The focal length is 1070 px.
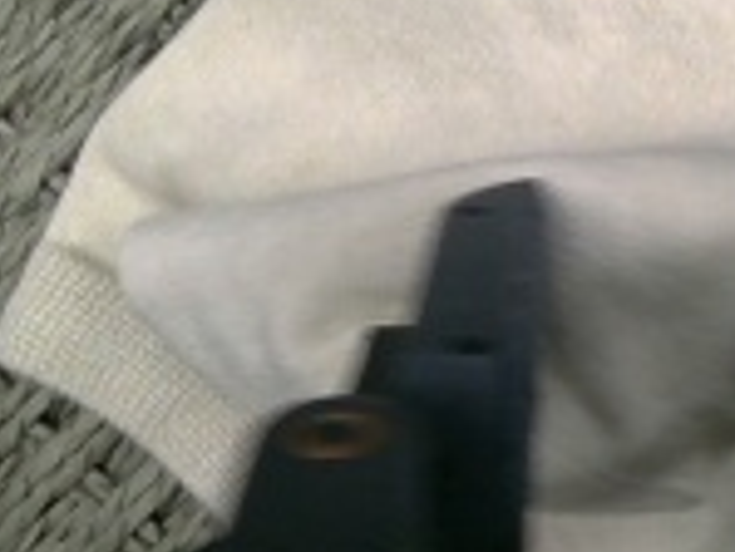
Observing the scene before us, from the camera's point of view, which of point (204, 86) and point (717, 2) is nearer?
point (717, 2)

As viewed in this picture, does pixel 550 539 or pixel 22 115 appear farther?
pixel 22 115

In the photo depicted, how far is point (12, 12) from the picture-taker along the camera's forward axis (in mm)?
160

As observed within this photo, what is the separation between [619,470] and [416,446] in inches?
1.93

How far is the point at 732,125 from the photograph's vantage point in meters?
0.107

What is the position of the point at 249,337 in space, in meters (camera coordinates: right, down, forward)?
(-0.012, 0.007, 0.121)

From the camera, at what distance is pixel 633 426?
0.362 ft

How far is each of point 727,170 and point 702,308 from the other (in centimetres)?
1.4

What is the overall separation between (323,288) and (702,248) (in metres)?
0.040

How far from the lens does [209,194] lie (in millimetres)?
142

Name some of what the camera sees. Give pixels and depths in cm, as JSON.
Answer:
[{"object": "cream sock", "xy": [574, 56], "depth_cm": 11.7}]

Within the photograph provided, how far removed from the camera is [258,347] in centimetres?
12.1

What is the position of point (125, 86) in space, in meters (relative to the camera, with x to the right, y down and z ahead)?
(-0.033, -0.026, 0.159)

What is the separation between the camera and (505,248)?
9.4 cm

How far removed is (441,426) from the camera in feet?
0.261

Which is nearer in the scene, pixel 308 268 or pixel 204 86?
pixel 308 268

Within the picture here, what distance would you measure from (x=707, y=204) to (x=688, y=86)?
17mm

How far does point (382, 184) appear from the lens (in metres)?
0.118
